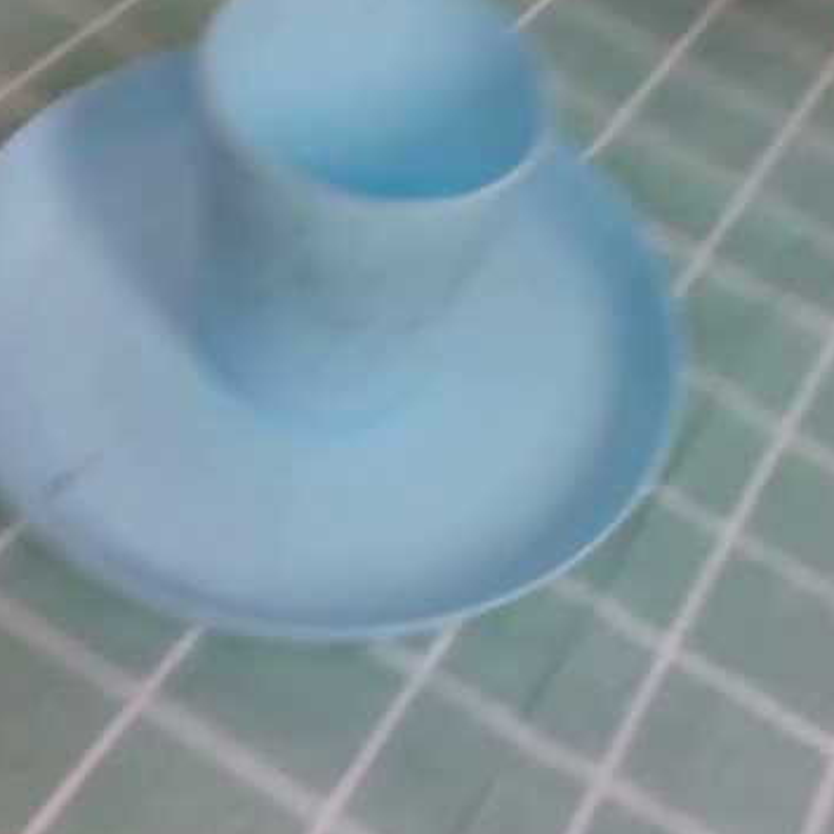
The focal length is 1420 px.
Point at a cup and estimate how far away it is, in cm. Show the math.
Location: (368, 95)
Edges: (208, 191), (516, 186)
Apparent size = √((516 - 208)² + (191 - 186)²) = 308 px
Physical size ≈ 7.0 cm
Depth = focal length × physical size / apparent size = 1420 × 7.0 / 308 = 32.3 cm
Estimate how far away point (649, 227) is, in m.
0.45
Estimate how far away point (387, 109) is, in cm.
35.1
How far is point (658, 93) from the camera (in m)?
0.49
